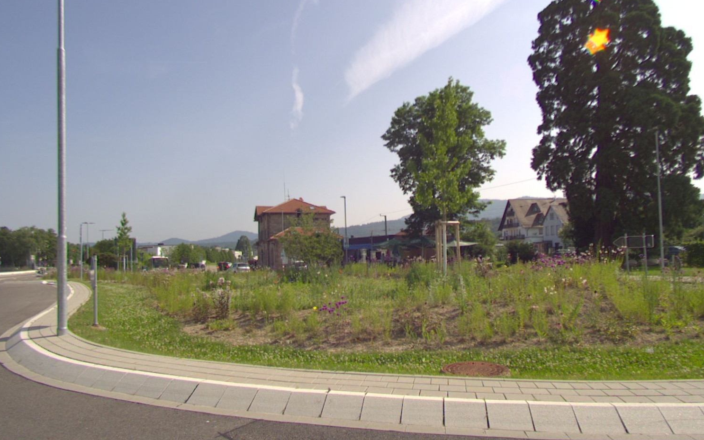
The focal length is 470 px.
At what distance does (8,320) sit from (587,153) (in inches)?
1552

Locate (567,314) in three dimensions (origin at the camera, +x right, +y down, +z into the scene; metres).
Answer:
(3.48, 1.48, 7.54)

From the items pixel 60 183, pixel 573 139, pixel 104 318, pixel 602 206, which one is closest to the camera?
pixel 60 183

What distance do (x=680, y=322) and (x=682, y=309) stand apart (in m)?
0.91

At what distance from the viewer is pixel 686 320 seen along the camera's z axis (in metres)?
7.53

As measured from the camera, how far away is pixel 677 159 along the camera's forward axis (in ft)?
119

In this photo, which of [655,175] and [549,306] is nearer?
[549,306]

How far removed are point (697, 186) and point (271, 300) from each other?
1339 inches

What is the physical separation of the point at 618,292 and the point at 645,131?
2792cm

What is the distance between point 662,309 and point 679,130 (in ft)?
98.8

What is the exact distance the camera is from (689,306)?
32.1 feet

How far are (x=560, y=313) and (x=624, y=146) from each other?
36000 millimetres

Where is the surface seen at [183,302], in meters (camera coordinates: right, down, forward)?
(-4.38, 2.10, 12.29)

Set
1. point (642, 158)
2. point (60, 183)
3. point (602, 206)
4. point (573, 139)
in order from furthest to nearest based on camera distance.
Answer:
1. point (573, 139)
2. point (602, 206)
3. point (642, 158)
4. point (60, 183)

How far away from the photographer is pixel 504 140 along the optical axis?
4199cm

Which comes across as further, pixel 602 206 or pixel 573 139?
pixel 573 139

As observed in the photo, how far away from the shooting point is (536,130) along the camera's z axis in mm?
40952

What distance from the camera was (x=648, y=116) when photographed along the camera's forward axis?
104 ft

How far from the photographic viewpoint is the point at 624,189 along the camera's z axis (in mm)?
36126

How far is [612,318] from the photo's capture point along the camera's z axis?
7067 millimetres

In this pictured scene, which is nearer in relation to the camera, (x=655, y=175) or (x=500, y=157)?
(x=655, y=175)

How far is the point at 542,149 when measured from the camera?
38658 mm

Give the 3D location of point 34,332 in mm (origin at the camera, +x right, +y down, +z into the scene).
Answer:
(-5087, 1763, 7621)
